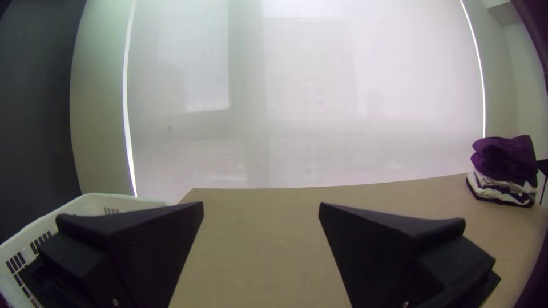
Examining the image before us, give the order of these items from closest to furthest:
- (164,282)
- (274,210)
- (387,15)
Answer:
(164,282), (274,210), (387,15)

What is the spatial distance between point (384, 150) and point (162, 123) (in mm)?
850

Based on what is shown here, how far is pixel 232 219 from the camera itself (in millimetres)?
345

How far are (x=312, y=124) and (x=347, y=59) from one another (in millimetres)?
272

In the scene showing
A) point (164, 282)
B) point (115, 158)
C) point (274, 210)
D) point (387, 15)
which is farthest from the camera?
point (115, 158)

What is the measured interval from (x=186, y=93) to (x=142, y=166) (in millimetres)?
369

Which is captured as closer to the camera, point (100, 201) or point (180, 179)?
point (100, 201)

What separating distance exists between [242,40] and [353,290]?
2.292ft

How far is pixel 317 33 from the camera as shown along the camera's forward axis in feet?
1.834

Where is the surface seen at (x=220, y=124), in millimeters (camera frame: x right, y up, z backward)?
(-136, 117, -664)

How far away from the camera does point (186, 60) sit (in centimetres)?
61.1

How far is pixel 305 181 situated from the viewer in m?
0.696

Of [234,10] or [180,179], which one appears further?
[180,179]

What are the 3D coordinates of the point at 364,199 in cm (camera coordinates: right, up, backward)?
(23.0, -9.2, -38.5)

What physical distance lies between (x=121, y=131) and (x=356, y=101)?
959mm

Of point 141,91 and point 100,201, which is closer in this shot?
point 100,201

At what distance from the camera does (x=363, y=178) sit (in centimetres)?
67.7

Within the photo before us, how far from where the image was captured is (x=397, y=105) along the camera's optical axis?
59.8 centimetres

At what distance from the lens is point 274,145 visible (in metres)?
0.671

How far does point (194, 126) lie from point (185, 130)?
4.0cm

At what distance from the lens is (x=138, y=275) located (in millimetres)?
48

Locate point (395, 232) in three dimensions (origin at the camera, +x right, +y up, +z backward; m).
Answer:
(0.043, -0.024, -0.049)

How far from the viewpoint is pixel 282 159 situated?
0.681 m
